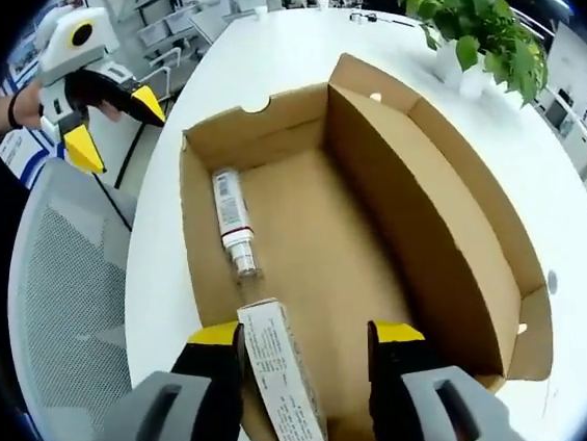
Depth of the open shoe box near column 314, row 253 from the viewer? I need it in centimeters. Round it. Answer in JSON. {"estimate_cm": 20}
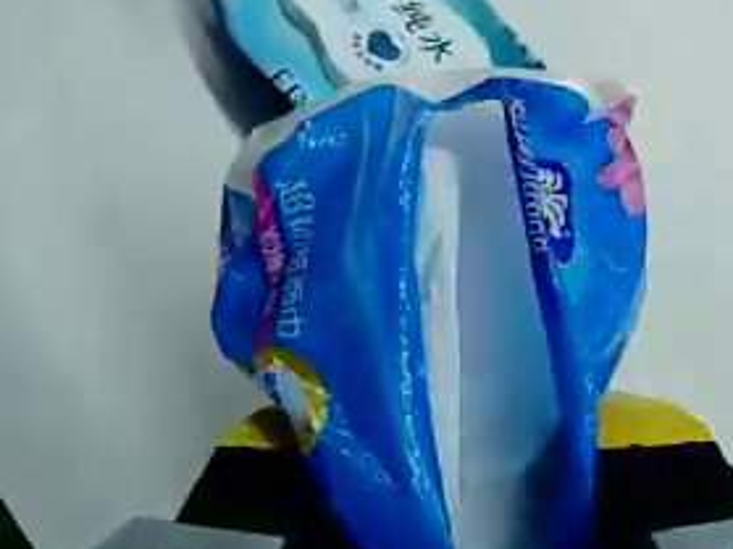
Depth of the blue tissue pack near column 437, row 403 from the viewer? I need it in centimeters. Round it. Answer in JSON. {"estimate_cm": 8}
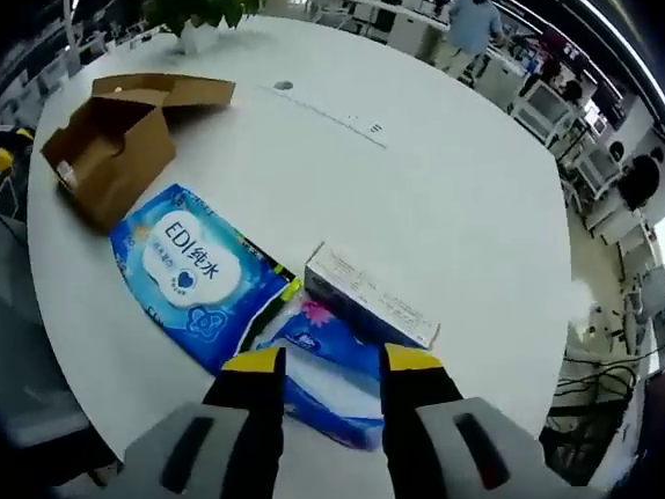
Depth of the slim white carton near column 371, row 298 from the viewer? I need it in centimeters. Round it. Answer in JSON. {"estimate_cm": 18}
